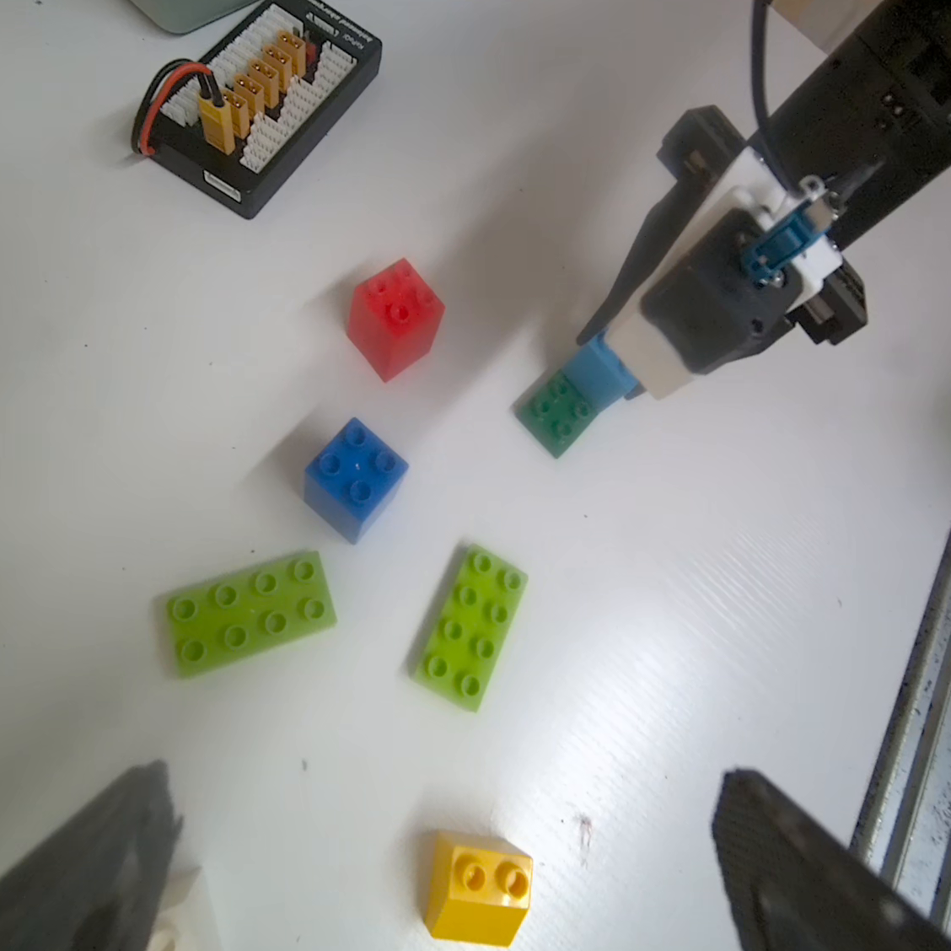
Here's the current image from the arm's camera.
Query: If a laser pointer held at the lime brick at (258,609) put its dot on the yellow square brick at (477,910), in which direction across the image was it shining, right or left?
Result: Right.
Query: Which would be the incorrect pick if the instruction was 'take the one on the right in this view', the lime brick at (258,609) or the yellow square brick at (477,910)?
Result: The lime brick.
